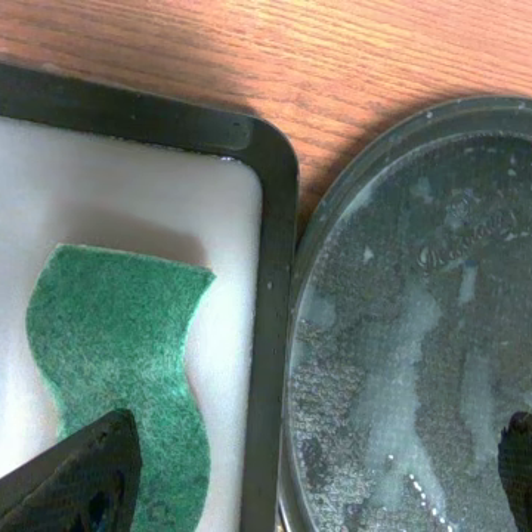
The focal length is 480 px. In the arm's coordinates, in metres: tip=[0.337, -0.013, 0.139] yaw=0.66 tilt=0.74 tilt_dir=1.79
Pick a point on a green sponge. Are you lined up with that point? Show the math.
Green sponge: at (133, 362)
Going straight down, the gripper lands at: (208, 394)
Gap right in the image ~ -0.035 m
Gap up in the image ~ 0.014 m
Image right, in the arm's axes = (cos(yaw), sin(yaw)) = (cos(0.66), sin(0.66)) = (0.790, 0.613)
Image up, in the arm's axes = (-sin(yaw), cos(yaw)) = (-0.613, 0.790)
Move = gap right * image right + gap up * image up = -0.035 * (0.790, 0.613) + 0.014 * (-0.613, 0.790) = (-0.036, -0.010) m
New position = tip + move = (0.337, -0.013) + (-0.036, -0.010) = (0.301, -0.023) m
Length of the move = sqrt((-0.036)**2 + (-0.010)**2) = 0.037 m
Lined up (within 0.02 m)? 0.037 >= 0.02, so no
